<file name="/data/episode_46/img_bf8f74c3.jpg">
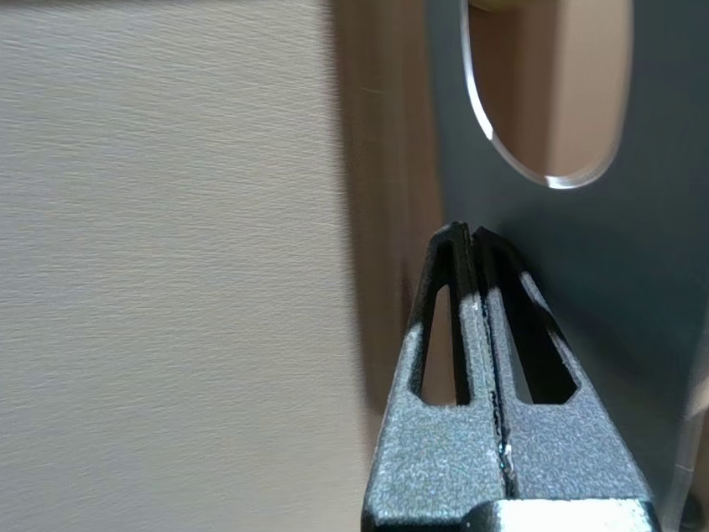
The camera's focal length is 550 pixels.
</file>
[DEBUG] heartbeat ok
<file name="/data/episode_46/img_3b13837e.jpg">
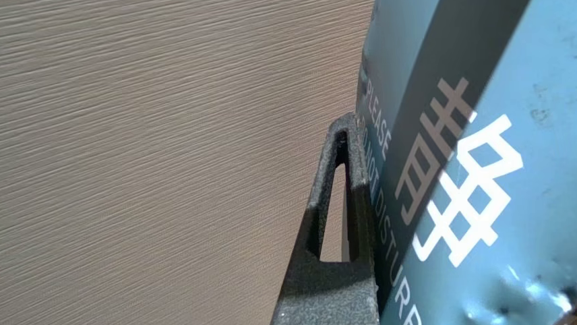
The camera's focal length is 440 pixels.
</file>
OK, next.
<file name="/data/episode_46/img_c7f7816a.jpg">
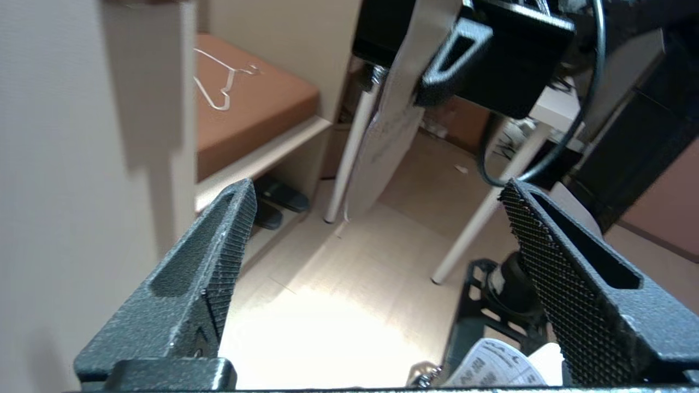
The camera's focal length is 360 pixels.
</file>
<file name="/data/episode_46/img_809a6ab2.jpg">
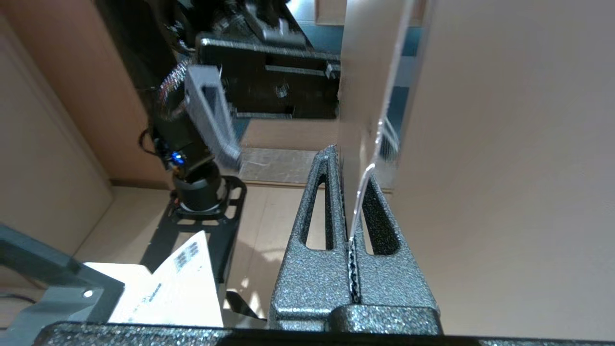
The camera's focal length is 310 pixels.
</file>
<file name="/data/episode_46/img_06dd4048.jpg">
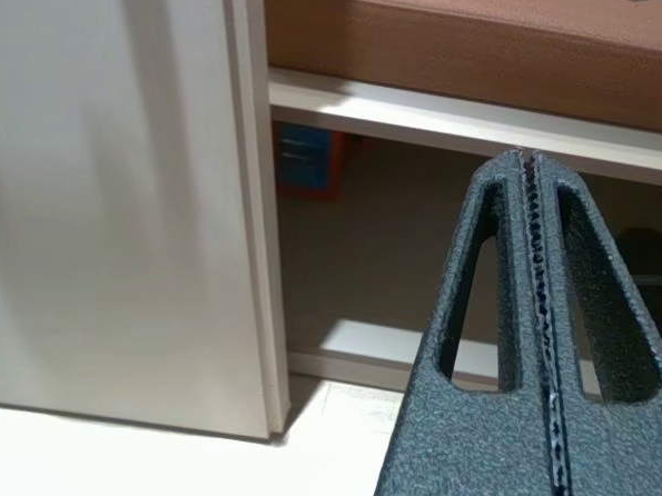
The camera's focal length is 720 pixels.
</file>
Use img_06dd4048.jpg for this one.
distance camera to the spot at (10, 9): 54.5 centimeters
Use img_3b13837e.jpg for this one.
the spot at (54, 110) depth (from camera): 12.1 centimeters
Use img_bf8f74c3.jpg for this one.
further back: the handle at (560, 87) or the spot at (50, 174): the handle at (560, 87)
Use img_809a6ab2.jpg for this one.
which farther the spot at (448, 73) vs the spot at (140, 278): the spot at (448, 73)
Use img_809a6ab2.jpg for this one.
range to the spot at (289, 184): 136.9 centimeters
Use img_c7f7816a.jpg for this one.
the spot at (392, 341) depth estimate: 111.0 centimeters
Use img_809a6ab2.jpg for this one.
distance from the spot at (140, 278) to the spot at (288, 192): 107.8 centimeters
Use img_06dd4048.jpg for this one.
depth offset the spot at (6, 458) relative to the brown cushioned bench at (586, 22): 29.7 centimeters
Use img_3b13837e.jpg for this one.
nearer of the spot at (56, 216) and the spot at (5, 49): the spot at (5, 49)
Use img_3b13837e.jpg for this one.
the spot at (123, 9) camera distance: 11.8 centimeters
